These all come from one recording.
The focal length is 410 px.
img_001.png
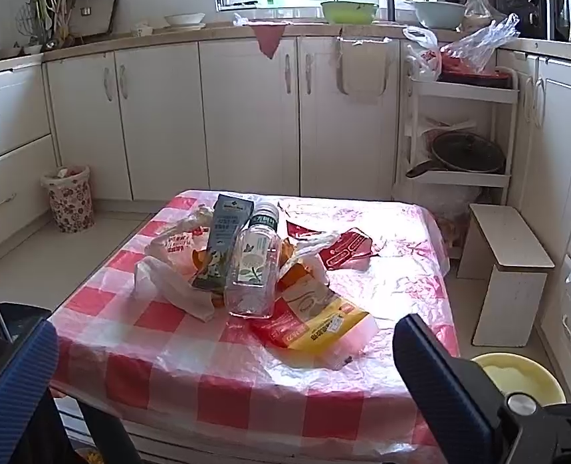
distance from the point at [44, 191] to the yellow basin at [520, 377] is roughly 1848 mm
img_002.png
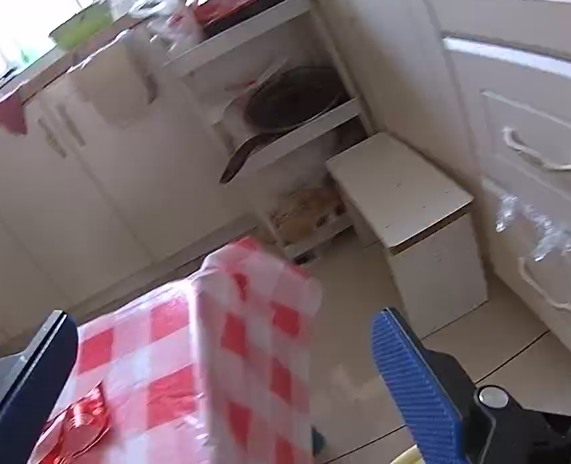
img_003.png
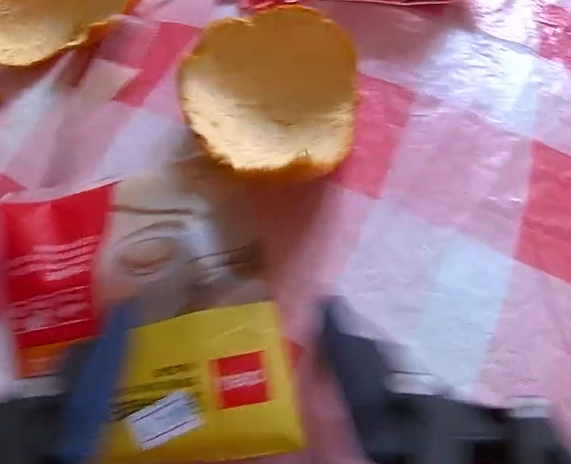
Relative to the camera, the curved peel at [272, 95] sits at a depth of 150 mm.
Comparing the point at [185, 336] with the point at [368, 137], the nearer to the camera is the point at [185, 336].
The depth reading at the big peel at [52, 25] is 185 mm.
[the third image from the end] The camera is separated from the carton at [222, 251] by 496 mm.
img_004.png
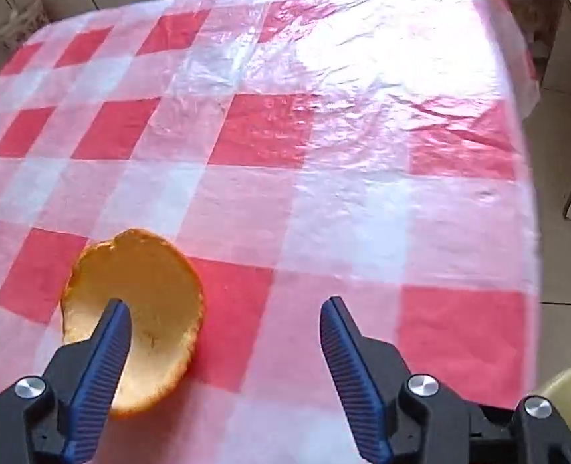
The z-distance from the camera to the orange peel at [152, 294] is 156 mm.
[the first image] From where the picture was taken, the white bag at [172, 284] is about 499 mm away.
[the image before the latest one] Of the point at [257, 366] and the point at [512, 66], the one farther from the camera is the point at [512, 66].
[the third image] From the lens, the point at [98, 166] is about 162 mm away.
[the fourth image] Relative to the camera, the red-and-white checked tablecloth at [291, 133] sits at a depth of 221 mm.
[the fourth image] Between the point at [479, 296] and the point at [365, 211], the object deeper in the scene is the point at [365, 211].
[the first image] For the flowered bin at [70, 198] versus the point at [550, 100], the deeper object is the flowered bin at [70, 198].
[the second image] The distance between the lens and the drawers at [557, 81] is 318 mm.
